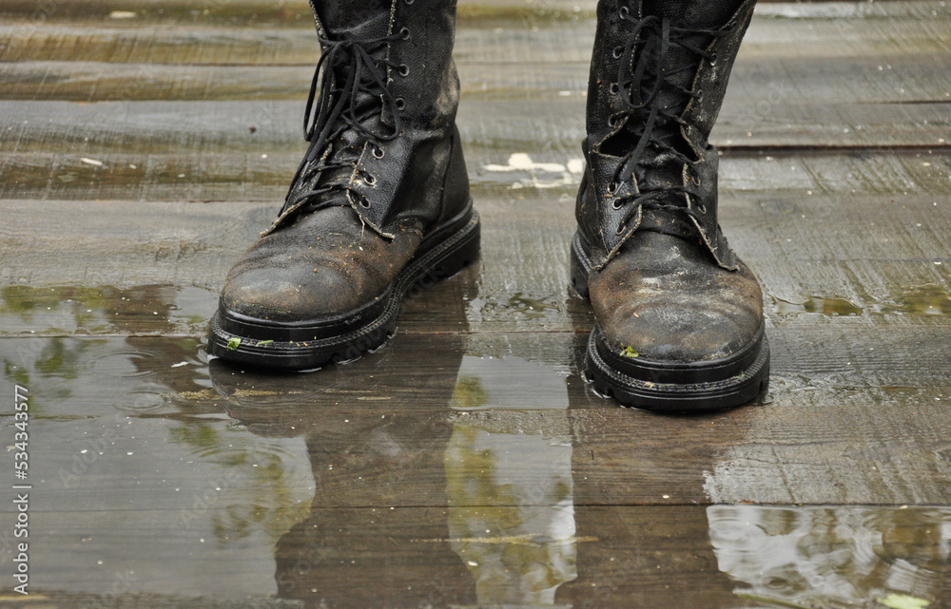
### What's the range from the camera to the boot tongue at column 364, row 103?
977 millimetres

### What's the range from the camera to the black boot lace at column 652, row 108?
940 millimetres

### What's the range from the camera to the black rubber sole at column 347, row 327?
931 millimetres

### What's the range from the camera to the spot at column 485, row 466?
844 millimetres

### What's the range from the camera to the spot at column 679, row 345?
875 millimetres

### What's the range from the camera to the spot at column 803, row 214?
1152 millimetres

